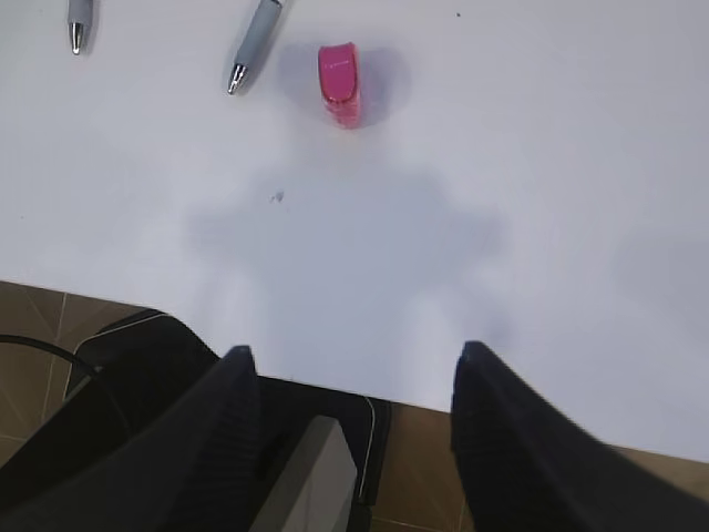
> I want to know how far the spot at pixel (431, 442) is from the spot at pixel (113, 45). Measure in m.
0.931 m
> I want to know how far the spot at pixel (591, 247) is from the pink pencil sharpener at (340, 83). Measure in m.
0.153 m
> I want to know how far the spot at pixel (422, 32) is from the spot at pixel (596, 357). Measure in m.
0.195 m
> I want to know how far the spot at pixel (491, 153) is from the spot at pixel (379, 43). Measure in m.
0.086 m
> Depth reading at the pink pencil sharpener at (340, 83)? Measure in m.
0.262 m
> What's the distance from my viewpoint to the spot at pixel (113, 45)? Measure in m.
0.314 m
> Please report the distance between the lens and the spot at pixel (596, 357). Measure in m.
0.279 m
